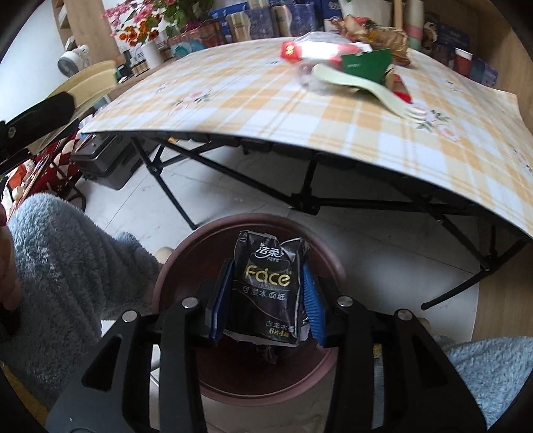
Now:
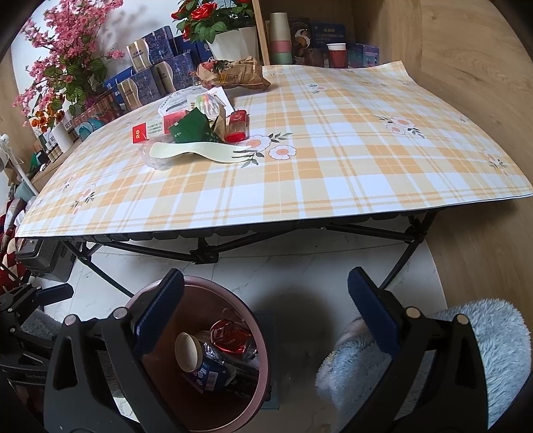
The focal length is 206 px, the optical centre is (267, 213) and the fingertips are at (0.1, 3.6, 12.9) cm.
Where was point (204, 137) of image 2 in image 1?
[380, 81]
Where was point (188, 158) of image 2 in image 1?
[352, 95]
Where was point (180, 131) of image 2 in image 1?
[360, 63]
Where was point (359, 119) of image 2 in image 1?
[496, 135]
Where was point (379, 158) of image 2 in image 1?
[514, 179]
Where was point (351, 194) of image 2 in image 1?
[503, 200]
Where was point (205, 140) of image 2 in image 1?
[380, 84]
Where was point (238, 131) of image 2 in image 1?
[403, 92]
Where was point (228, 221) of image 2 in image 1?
[420, 175]
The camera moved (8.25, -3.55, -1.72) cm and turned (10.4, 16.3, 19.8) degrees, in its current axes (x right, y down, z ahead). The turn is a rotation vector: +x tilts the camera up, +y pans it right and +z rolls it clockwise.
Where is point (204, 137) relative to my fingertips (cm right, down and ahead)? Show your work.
In image 1: (380, 81)
Lens distortion: too large to triangulate
Estimated depth ~ 19.6 cm
Right of the camera ~ -6.5 cm
Down from the camera ~ -7.9 cm
From the fingertips = (right, down, depth) - fingertips = (-6.5, -7.9, 19.6) - (0.1, 3.6, 12.9) = (-6.6, -11.5, 6.7) cm
Is that point where the fingertips would close? no
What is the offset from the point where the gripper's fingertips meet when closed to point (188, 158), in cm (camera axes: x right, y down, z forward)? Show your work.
In image 1: (352, 95)
Lens distortion: too large to triangulate
Estimated depth ~ 21.9 cm
Right of the camera ~ -9.1 cm
Down from the camera ~ -6.3 cm
From the fingertips = (right, down, depth) - fingertips = (-9.1, -6.3, 21.9) - (0.1, 3.6, 12.9) = (-9.2, -9.9, 9.0) cm
Is that point where the fingertips would close? no
